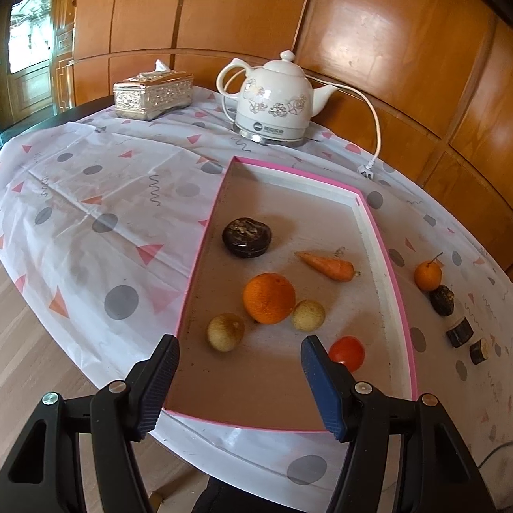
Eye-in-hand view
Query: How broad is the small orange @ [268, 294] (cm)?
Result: Approximately 3.8 centimeters.
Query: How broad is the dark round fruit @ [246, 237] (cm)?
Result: Approximately 4.3 centimeters.
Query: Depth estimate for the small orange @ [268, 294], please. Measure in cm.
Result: Estimated at 16.7 centimeters.
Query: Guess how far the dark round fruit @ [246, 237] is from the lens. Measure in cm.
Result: Around 21.2 centimeters.
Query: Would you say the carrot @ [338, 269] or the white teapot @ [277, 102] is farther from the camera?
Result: The white teapot lies farther out.
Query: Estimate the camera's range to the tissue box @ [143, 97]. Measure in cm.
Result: Approximately 38.0 centimeters.
